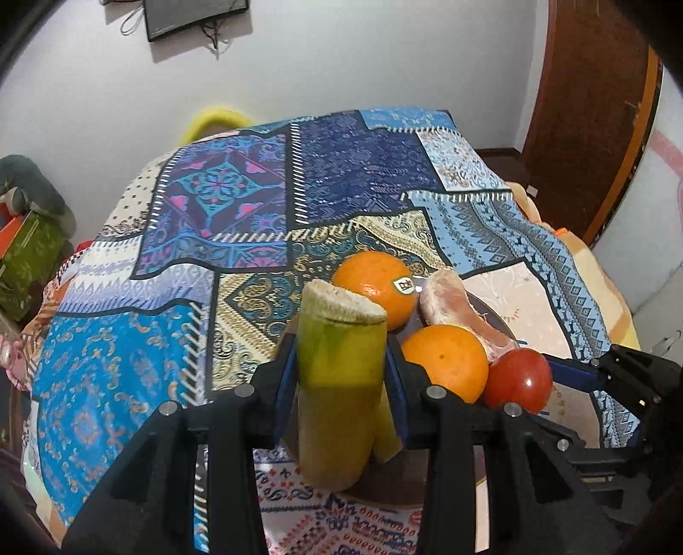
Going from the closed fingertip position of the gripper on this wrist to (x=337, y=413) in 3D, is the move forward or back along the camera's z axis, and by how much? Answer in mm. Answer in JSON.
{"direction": "back", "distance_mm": 32}

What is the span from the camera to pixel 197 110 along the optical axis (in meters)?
0.821

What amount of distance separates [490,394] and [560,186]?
6.875 ft

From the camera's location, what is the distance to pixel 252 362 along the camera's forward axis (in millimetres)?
193

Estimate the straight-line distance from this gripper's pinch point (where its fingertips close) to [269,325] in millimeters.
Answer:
108

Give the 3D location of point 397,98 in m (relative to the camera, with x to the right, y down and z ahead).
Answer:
(0.285, -0.916, 1.116)

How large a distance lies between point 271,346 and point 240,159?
30.0 centimetres

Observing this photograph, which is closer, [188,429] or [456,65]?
[188,429]

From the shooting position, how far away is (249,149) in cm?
37.1

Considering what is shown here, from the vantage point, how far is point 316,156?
0.375 m

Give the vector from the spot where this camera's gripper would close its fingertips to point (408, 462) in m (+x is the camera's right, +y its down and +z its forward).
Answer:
(0.043, 0.085, 0.002)

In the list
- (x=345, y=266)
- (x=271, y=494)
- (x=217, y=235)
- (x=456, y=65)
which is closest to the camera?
(x=271, y=494)

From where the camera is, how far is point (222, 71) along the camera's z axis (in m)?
0.739

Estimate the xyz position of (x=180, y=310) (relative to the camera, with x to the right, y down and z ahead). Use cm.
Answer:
(-14.3, 3.1, 19.9)

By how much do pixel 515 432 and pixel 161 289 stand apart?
287 millimetres

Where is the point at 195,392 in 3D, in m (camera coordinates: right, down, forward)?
(-0.116, 0.093, 0.170)

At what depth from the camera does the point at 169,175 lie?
301 mm

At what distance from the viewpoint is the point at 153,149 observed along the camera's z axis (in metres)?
0.838

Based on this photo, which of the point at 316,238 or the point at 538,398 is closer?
the point at 538,398

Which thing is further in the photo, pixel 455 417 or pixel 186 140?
pixel 186 140

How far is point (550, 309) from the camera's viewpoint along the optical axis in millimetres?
210

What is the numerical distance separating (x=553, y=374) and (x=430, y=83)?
150.4 centimetres

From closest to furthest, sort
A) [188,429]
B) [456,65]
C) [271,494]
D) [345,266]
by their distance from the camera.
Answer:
[188,429] < [271,494] < [345,266] < [456,65]

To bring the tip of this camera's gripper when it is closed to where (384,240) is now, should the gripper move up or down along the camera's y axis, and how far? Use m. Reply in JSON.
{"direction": "up", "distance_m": 0.073}

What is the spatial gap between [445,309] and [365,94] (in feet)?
4.067

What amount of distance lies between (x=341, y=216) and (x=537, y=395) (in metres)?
0.265

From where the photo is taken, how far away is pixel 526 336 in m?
0.196
